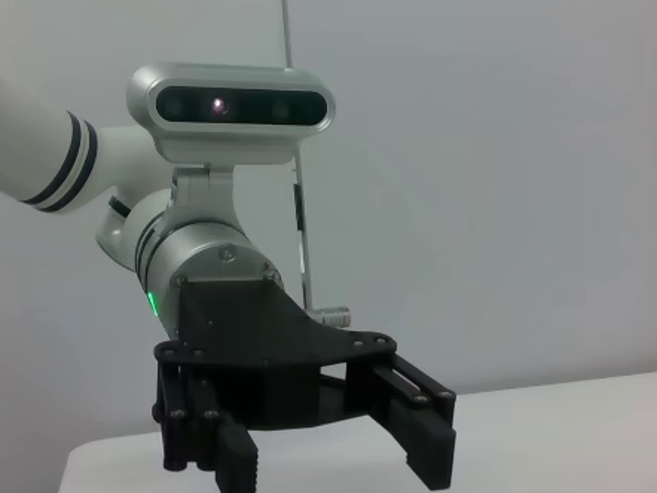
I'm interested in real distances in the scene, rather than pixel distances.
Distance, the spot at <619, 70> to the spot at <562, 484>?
40.6 centimeters
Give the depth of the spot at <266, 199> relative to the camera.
83.2 centimeters
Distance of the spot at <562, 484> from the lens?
64.6 centimeters
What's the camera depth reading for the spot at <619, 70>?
85.7 centimeters
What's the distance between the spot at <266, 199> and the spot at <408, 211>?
13.4 centimeters
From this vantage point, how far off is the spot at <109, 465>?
74.5 centimeters
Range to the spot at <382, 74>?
82.7 centimeters
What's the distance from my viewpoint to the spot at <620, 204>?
87.8 centimeters
